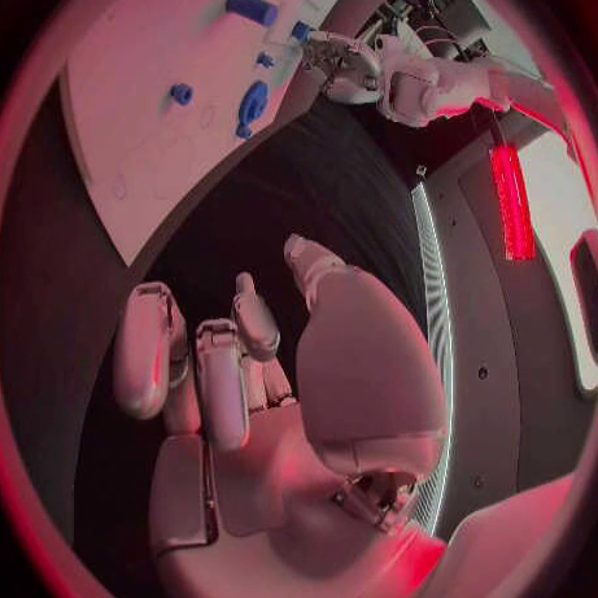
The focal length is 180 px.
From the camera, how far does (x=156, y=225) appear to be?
172 mm

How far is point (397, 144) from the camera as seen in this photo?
2.149 m

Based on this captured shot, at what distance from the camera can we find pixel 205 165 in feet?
0.690

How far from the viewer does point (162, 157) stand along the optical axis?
11.8cm

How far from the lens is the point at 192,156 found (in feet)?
0.547
